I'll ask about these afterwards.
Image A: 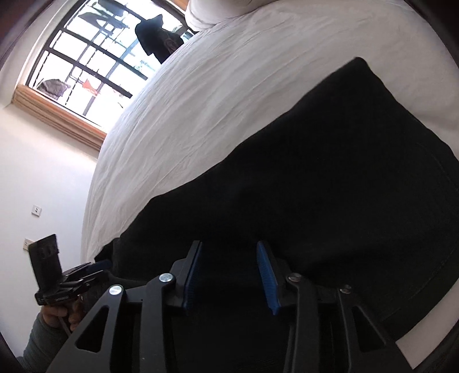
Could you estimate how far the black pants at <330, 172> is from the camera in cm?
11.2

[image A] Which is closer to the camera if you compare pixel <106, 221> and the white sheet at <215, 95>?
white sheet at <215, 95>

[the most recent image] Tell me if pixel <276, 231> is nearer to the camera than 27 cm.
Yes

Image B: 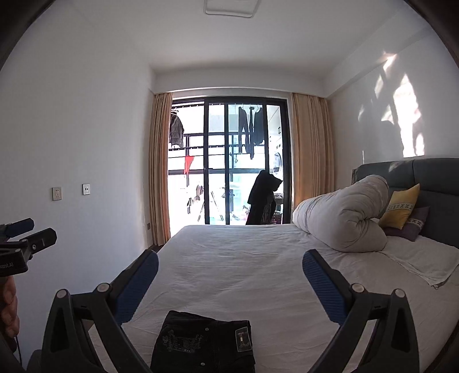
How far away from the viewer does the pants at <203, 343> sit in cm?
36.0

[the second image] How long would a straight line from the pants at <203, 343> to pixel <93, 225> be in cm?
136.7

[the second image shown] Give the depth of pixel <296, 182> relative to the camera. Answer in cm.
277.7

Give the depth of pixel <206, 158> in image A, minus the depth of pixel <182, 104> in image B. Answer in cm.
-261.8

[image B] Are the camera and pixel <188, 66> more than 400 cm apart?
No

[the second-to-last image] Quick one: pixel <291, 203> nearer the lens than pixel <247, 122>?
Yes

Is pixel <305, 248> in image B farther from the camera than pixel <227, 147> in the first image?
Yes

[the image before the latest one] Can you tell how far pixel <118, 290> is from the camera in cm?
6.8

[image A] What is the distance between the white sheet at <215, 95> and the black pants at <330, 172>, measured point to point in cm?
23.0

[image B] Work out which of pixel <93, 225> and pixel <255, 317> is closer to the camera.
pixel <255, 317>

